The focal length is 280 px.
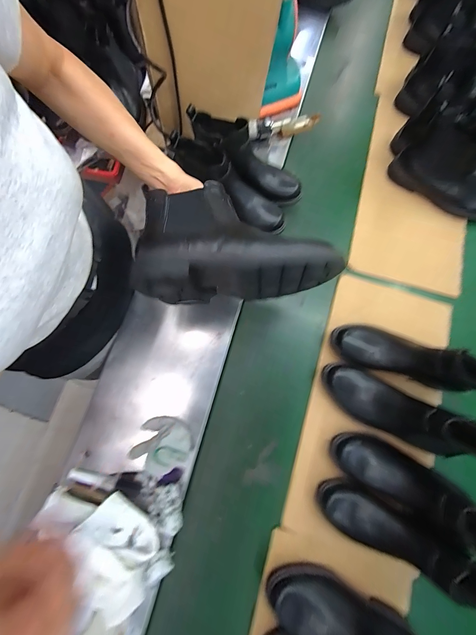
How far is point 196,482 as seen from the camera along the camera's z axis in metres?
0.550

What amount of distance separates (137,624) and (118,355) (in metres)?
0.447

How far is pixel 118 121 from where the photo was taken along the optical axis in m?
0.341

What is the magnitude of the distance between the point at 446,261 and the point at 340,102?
1.662 feet

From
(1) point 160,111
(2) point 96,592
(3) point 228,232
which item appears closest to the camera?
(3) point 228,232

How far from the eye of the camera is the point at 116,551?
46.3 centimetres

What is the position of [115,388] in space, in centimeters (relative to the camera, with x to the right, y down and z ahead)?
(-25.4, 13.8, 56.4)

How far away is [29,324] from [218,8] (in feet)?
1.996

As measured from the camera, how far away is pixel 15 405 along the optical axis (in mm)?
1231

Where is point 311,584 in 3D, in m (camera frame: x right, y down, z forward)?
(0.120, 0.448, 0.534)

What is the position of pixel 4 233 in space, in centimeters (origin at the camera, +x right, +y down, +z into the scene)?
(-18.3, -6.7, 19.6)

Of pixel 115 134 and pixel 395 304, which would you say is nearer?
pixel 115 134

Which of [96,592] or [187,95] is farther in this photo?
[187,95]

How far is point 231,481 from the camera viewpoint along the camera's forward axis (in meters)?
0.574

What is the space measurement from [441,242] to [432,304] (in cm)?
18.9

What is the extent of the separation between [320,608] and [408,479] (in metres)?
0.255

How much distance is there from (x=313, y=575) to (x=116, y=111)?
0.808 metres

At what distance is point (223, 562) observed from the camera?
0.697m

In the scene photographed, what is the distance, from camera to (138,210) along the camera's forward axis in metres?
0.994

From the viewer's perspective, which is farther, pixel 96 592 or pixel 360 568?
pixel 360 568

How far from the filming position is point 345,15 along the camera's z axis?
2.537ft

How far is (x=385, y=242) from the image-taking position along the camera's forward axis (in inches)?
30.27

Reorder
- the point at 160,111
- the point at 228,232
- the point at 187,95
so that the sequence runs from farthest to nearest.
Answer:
the point at 187,95
the point at 160,111
the point at 228,232
